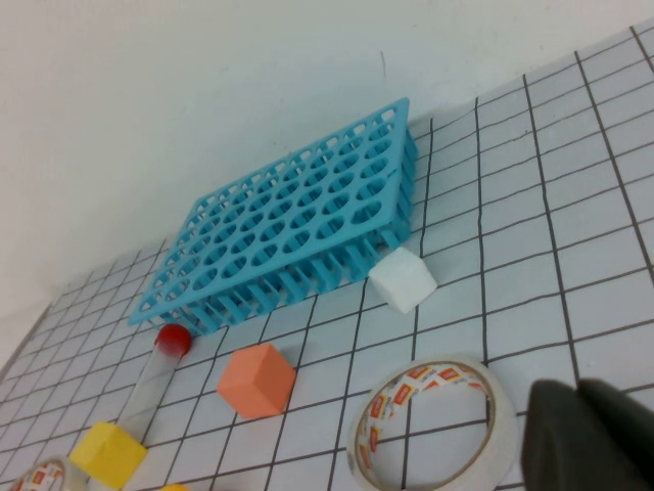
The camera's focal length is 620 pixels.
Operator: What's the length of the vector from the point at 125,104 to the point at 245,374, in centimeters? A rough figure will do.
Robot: 42 centimeters
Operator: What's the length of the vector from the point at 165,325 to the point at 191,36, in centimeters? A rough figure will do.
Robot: 30 centimeters
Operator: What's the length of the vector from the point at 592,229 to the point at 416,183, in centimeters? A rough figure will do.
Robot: 19 centimeters
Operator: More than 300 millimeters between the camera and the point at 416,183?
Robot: Yes
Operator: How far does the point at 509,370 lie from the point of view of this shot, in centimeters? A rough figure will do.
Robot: 35 centimeters
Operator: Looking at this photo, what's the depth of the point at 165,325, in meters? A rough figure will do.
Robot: 0.54 meters
